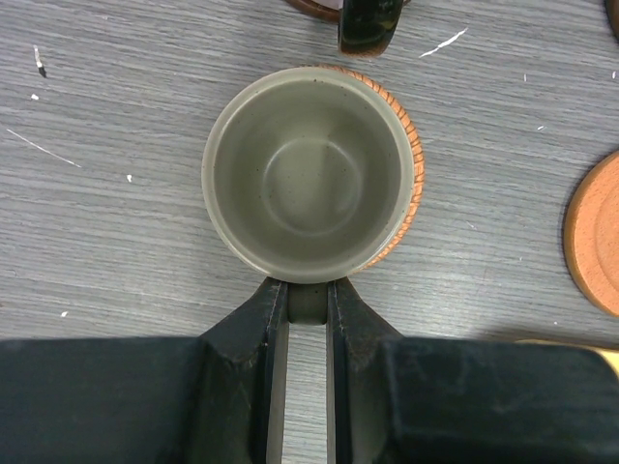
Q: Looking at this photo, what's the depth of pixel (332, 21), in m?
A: 0.17
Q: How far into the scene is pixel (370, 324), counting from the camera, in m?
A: 0.09
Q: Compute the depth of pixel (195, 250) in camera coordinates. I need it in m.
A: 0.18
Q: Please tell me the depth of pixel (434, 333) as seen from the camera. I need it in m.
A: 0.19
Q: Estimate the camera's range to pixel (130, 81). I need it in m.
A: 0.17
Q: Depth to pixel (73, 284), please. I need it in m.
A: 0.18
